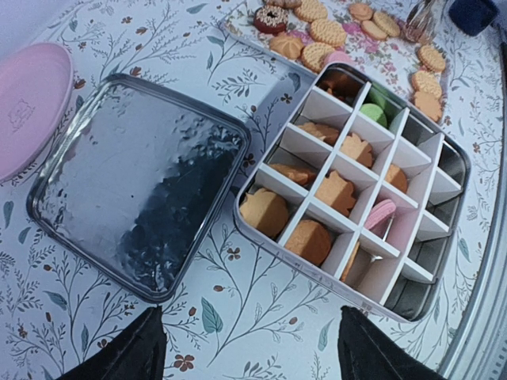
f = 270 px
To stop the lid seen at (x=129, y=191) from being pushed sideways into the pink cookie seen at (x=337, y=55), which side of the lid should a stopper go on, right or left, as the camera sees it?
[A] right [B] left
A
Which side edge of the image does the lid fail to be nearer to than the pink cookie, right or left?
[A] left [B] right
B
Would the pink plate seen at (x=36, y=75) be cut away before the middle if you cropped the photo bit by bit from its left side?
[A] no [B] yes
B
